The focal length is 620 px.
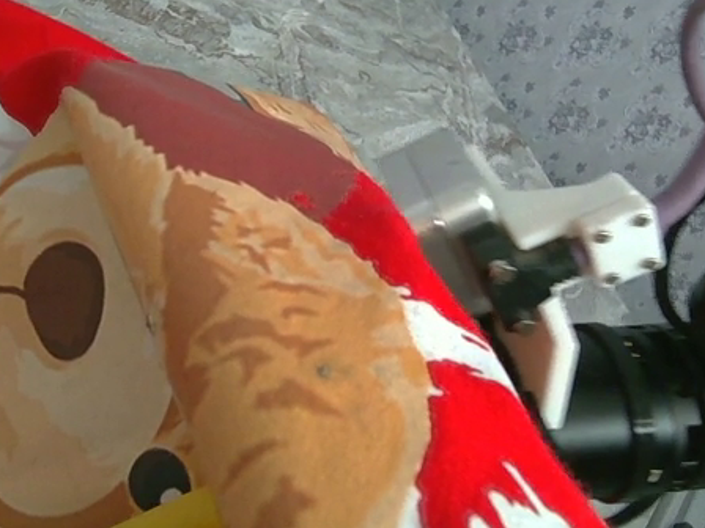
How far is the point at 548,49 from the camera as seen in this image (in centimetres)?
73.6

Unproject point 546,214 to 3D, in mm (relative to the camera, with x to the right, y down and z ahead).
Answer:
(45, -11, 146)

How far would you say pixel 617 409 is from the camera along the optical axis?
192 millimetres

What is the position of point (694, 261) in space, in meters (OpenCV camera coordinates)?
(0.370, -0.003, 0.691)

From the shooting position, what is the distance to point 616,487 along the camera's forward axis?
198 millimetres

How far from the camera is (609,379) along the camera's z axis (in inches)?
7.71

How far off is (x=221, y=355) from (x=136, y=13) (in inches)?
15.10

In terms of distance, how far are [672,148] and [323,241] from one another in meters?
0.71

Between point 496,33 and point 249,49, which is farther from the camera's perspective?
point 496,33

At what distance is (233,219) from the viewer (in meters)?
0.08

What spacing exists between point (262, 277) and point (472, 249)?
0.280 feet

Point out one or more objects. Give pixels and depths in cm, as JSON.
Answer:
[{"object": "printed cloth", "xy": [274, 351], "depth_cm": 6.6}]

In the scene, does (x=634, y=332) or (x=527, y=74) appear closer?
(x=634, y=332)

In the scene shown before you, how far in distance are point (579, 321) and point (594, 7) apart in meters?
0.36

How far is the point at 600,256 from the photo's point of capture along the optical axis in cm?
14.6

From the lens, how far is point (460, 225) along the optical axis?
0.479 ft

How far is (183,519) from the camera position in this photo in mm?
69

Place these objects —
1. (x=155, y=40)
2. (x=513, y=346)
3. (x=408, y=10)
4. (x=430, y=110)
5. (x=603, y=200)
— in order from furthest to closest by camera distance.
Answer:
1. (x=408, y=10)
2. (x=430, y=110)
3. (x=155, y=40)
4. (x=513, y=346)
5. (x=603, y=200)
